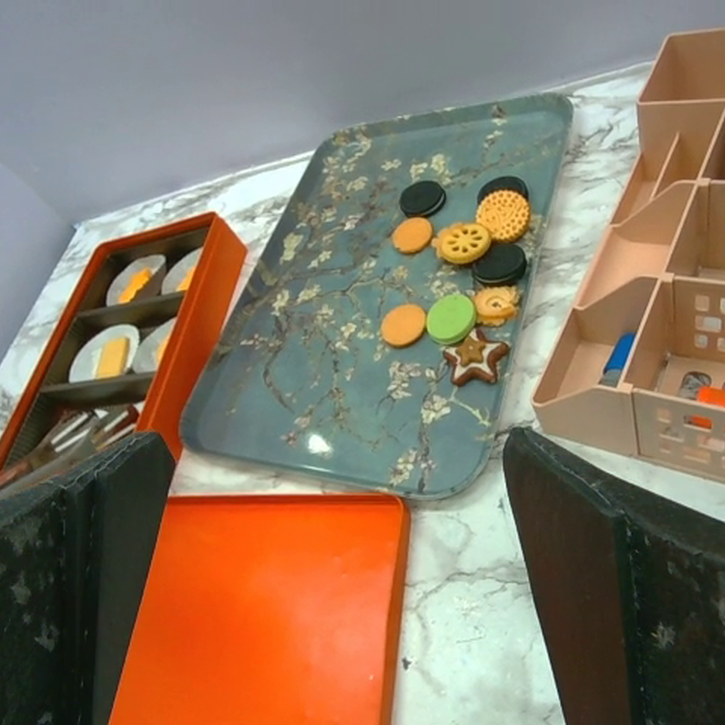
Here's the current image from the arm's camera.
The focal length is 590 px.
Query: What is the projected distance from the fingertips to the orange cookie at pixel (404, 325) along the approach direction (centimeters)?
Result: 28.4 cm
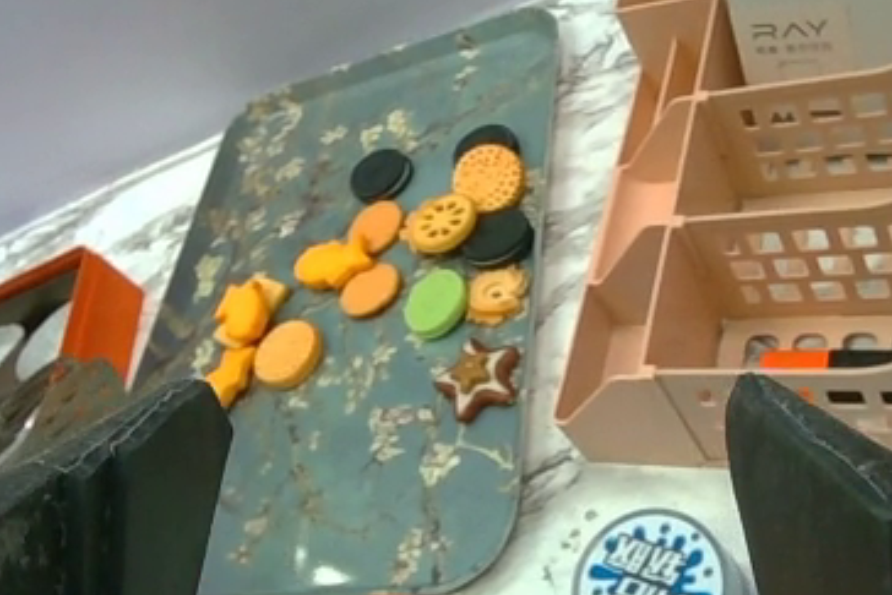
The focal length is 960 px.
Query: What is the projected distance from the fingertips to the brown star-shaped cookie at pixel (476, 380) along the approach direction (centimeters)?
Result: 21.9 cm
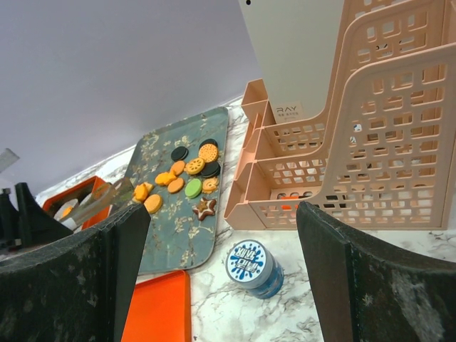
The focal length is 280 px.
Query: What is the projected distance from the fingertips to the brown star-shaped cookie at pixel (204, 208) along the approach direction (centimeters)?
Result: 22.3 cm
